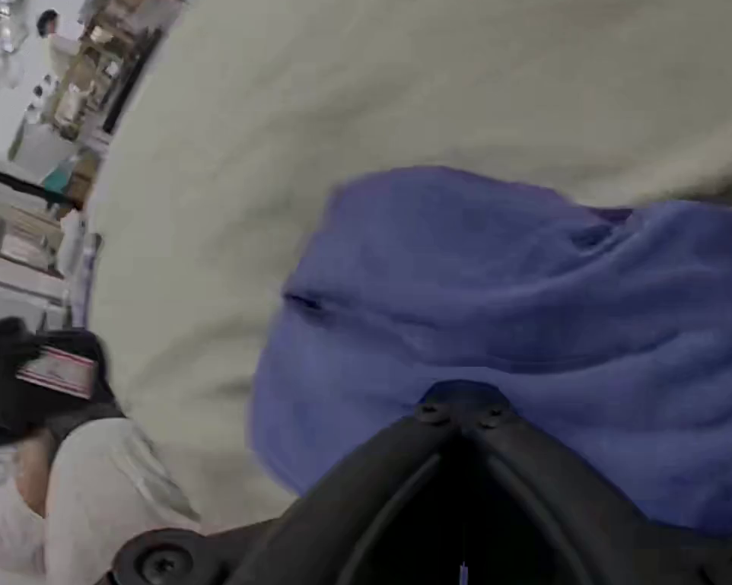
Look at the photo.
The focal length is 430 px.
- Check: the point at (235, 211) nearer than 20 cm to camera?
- Nope
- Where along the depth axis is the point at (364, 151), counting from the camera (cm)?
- Roughly 25 cm.
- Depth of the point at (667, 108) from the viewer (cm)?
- It's about 14 cm away.
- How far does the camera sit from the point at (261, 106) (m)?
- Looks like 0.37 m.
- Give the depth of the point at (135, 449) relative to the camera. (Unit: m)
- The point at (135, 449) sits about 0.35 m away.
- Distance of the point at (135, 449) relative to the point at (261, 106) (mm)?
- I get 330 mm.
